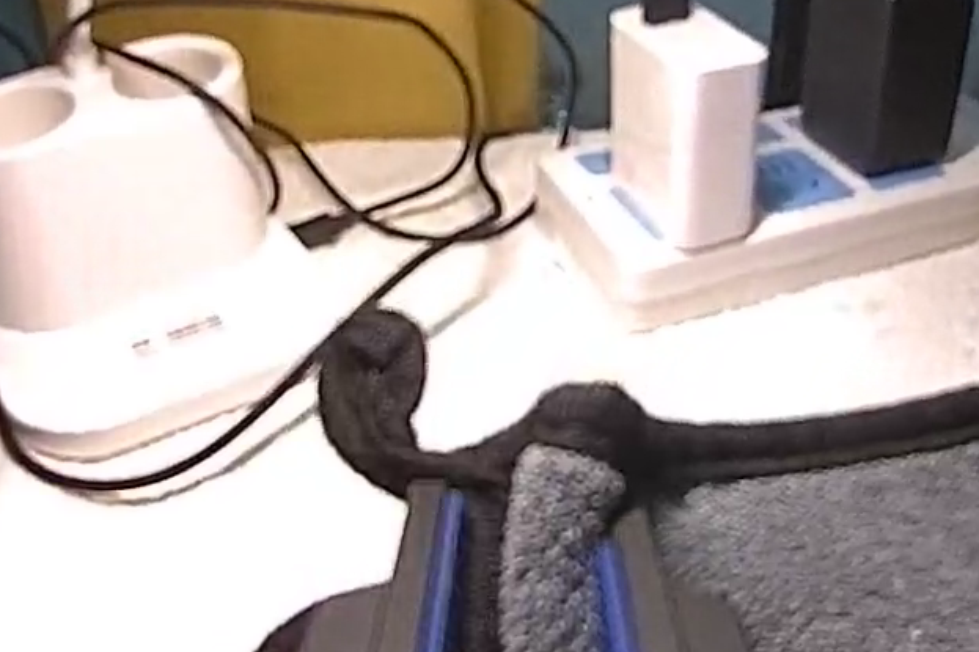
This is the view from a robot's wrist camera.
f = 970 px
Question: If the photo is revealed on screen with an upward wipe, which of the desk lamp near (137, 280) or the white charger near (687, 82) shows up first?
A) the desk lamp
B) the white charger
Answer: A

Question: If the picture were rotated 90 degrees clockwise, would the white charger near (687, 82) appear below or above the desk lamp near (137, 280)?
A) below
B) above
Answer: A

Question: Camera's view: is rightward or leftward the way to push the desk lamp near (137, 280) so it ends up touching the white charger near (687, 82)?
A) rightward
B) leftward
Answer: A

